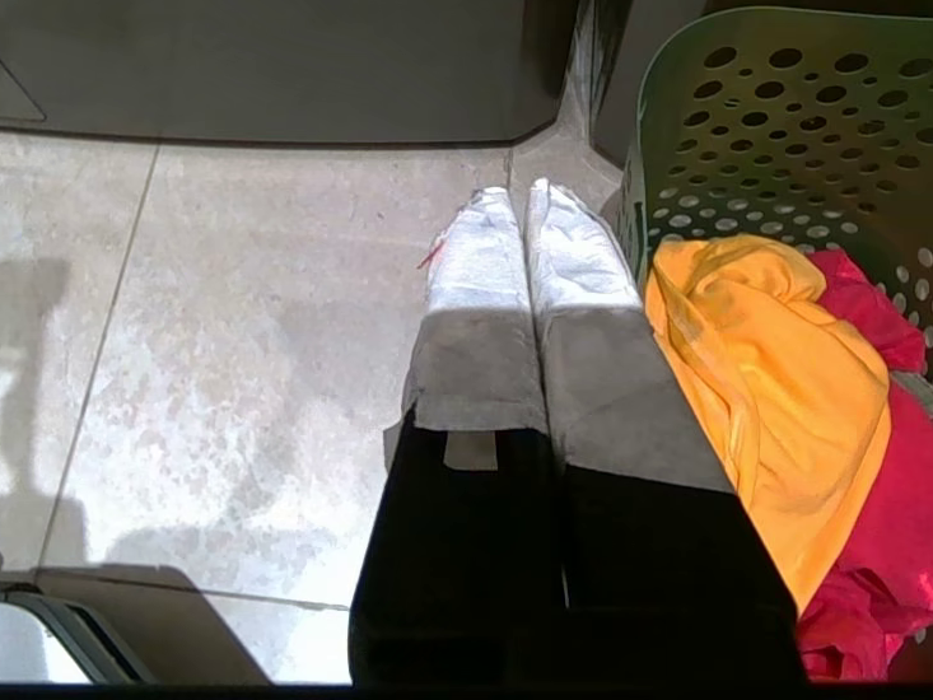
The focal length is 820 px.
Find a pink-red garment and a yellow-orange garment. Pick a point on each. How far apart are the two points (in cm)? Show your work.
Pink-red garment: pixel (887, 589), depth ≈ 52.2 cm
Yellow-orange garment: pixel (780, 371), depth ≈ 52.3 cm
Gap across the image ≈ 15.7 cm
Depth gap = 52.3 - 52.2 = 0.1 cm
Straight-line distance = sqrt(gap across the image^2 + depth gap^2) = sqrt(15.7^2 + 0.1^2) = 15.7 cm
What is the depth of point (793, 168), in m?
0.599
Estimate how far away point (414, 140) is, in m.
0.764
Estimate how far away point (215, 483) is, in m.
0.663
